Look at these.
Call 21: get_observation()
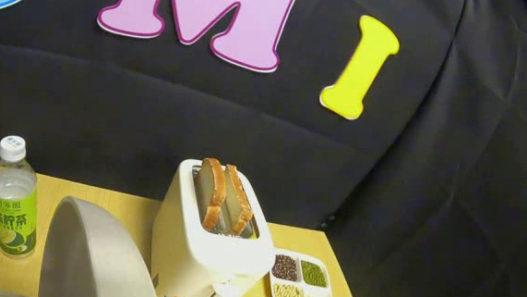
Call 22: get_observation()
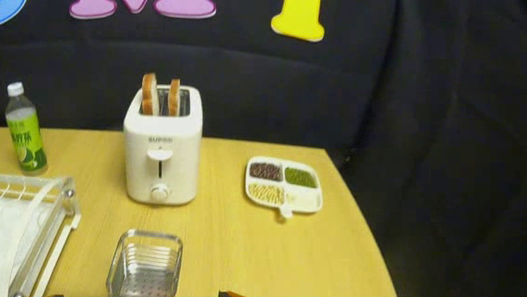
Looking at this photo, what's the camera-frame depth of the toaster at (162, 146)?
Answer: That's 41.5 cm.
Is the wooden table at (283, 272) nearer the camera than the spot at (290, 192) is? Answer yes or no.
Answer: Yes.
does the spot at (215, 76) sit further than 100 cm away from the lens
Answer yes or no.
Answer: No.
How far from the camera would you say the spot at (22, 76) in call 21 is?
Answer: Depth: 38.3 cm.
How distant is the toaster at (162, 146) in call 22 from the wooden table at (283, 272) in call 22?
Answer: Just about 27.5 cm.
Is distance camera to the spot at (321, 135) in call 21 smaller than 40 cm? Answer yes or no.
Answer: No.
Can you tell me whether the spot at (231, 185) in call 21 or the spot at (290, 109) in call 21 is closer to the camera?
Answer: That's the spot at (231, 185) in call 21.
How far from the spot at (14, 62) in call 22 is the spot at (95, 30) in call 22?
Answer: 23.7 cm
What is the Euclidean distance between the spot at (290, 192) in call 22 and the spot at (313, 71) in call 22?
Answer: It's about 42.8 cm.
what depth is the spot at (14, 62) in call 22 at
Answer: Estimated at 53.8 cm.
